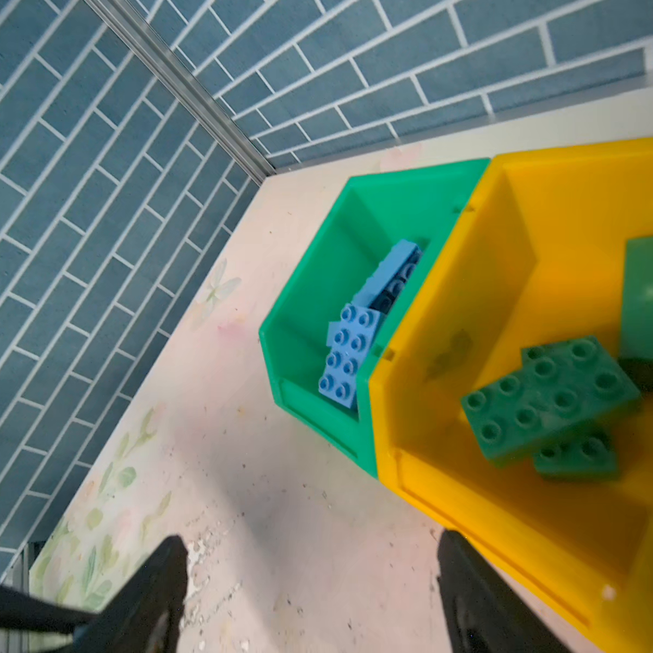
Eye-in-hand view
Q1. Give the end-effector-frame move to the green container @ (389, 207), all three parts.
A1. 7.0 centimeters right, 4.6 centimeters up and 24.1 centimeters forward to reach the green container.

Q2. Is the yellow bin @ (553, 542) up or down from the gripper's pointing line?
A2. In the end effector's frame, pointing straight at the yellow bin @ (553, 542) requires the gripper to move down.

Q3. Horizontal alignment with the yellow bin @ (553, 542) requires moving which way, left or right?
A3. Right, no doubt.

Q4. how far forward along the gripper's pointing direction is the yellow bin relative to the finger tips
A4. Approximately 3.2 centimeters.

